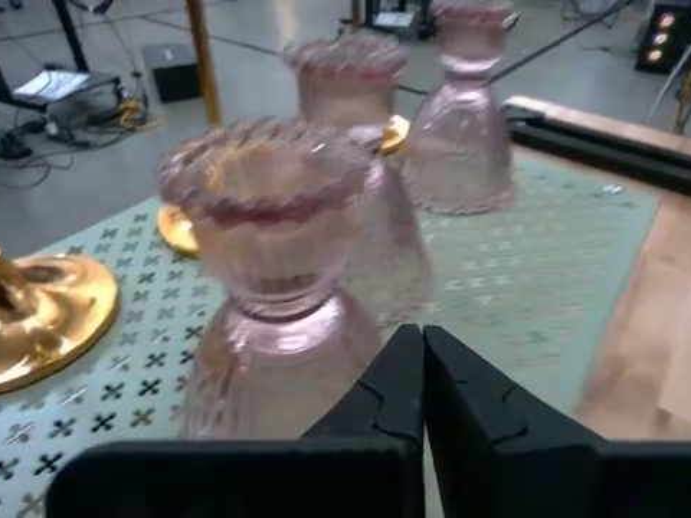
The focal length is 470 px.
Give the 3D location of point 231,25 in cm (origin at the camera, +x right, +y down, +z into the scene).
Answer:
(-98.9, -203.6, 414.0)

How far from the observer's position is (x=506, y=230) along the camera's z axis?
0.22m

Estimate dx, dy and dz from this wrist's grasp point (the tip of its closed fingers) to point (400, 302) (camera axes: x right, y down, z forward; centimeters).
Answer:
(0.3, -0.3, 7.0)

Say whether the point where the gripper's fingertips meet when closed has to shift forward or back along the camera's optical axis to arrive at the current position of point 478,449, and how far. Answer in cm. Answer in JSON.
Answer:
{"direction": "back", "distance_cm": 4.6}

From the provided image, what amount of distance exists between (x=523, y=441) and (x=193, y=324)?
0.14m

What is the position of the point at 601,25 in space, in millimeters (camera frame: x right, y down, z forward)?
(2484, -2277, 4346)

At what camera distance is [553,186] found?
25.4 centimetres

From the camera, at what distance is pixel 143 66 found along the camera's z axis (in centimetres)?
314.9

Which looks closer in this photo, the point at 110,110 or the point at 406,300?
the point at 406,300

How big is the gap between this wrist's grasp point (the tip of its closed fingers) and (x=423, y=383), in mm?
31

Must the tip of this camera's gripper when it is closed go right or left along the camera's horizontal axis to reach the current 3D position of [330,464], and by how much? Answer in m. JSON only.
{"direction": "left", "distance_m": 0.019}

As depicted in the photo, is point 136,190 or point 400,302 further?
point 136,190

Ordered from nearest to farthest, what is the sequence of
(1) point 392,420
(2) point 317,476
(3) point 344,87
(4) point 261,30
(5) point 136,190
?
(2) point 317,476
(1) point 392,420
(3) point 344,87
(5) point 136,190
(4) point 261,30

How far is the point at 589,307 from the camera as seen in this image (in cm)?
17.7

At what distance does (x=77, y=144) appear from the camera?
8.394ft

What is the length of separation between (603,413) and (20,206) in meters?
2.41

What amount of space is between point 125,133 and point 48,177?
0.52 metres

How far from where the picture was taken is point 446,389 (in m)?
0.08

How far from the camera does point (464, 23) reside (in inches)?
7.88

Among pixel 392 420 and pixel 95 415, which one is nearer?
pixel 392 420

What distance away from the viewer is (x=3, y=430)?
0.14 metres

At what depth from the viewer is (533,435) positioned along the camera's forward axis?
2.26 inches

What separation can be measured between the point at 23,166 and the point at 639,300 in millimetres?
2750

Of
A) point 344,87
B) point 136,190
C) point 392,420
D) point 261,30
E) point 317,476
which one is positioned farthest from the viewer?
point 261,30

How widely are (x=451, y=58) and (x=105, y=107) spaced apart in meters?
3.14

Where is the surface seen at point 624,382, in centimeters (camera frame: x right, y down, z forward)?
(19.5, 8.6, 30.9)

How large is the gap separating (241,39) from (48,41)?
4.535 feet
